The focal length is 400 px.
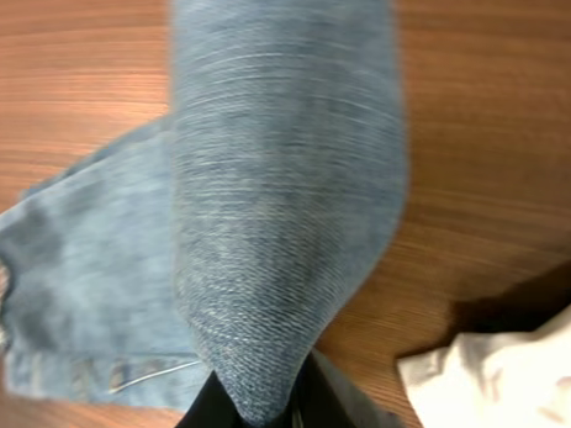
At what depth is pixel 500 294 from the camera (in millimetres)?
250

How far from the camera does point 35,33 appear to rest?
0.391 metres

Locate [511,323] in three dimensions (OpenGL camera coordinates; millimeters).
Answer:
(135, -66, -247)

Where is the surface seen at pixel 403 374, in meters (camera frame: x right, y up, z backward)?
(0.075, -0.102, -0.259)

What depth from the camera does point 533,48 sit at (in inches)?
9.92

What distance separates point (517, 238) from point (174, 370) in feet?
0.832

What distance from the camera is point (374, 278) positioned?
0.273 m

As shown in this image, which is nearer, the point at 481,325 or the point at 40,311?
the point at 481,325

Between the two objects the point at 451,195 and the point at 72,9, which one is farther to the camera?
the point at 72,9

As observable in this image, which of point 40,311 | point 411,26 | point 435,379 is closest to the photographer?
point 435,379

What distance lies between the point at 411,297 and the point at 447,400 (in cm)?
6.2

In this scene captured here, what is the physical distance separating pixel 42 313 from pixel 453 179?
1.199ft

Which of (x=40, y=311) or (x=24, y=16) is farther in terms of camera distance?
(x=24, y=16)

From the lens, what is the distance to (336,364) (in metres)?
0.277

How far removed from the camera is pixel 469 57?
0.263 m

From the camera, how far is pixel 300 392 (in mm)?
67

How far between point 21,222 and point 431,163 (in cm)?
36.7

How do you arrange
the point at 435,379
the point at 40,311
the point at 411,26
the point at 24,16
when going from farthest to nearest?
1. the point at 24,16
2. the point at 40,311
3. the point at 411,26
4. the point at 435,379

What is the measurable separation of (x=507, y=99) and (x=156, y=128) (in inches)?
10.17

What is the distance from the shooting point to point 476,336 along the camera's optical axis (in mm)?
236

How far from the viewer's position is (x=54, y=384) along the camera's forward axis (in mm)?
349

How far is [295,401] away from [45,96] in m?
0.424

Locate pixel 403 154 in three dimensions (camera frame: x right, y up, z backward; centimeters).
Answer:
(7.7, 3.9, -26.5)
